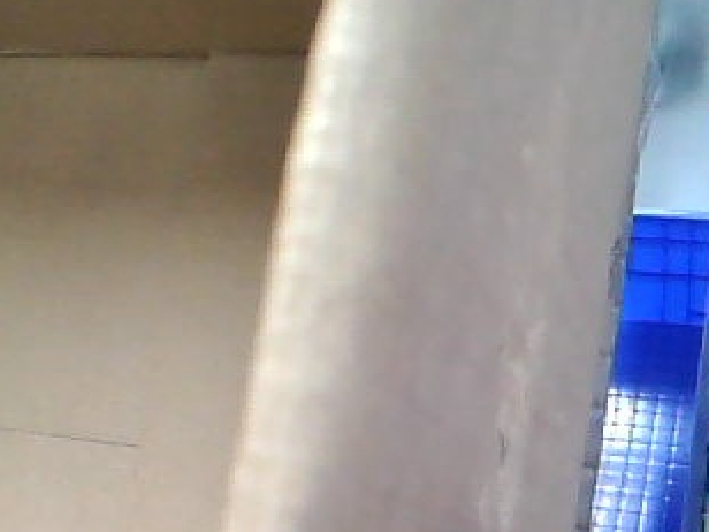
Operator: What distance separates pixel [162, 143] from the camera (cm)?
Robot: Around 37.3 centimetres.
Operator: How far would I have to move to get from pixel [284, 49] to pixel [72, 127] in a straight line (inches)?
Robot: Around 3.1 inches.
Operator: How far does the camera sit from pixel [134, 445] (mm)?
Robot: Around 348 millimetres.
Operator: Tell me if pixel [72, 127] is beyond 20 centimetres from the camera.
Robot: Yes.
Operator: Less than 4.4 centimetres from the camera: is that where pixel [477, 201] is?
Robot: No.
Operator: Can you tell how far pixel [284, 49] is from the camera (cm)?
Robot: Around 36.5 centimetres.
